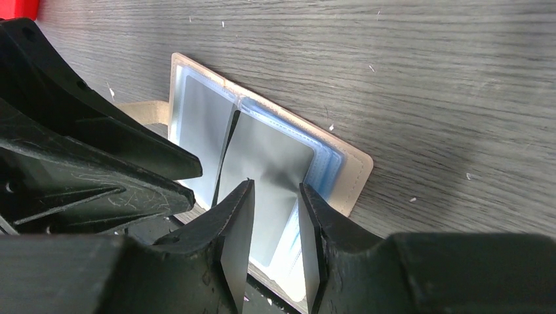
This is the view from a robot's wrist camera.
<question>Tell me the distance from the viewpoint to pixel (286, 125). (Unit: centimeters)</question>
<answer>Approximately 15.4 cm.</answer>
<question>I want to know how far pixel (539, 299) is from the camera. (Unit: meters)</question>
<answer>Approximately 0.029 m.</answer>
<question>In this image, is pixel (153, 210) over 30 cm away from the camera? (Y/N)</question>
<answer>N.</answer>
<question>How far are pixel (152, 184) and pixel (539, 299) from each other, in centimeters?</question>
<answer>Approximately 15.2 cm.</answer>
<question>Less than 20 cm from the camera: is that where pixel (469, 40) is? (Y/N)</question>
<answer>Y.</answer>
